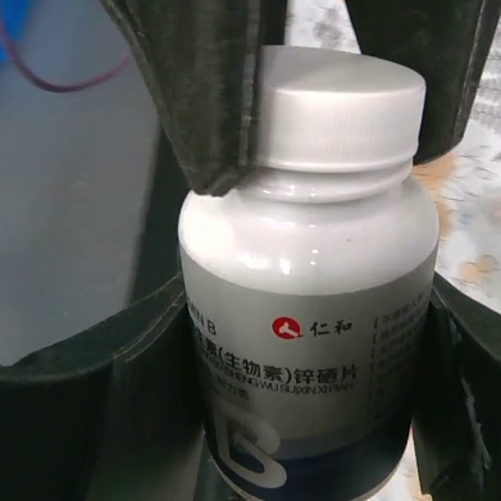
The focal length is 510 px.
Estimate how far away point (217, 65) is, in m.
0.062
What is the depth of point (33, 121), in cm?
57.4
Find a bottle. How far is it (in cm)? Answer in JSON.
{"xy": [308, 264], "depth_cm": 7.9}
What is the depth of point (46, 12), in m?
0.654
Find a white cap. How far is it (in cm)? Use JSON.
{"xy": [336, 110], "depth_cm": 7.3}
